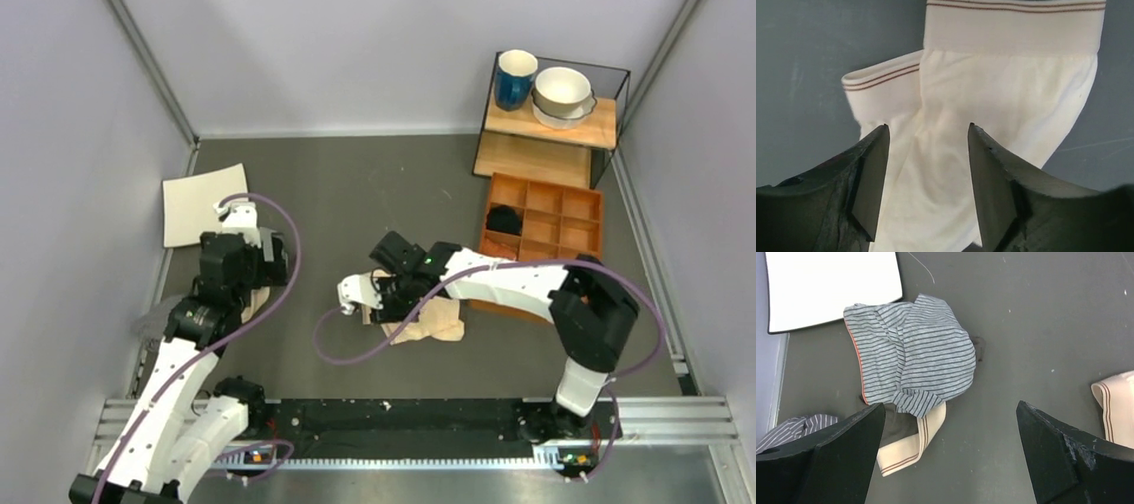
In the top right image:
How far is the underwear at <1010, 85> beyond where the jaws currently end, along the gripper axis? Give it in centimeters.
4.4 cm.

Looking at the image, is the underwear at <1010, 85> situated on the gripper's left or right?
Right.

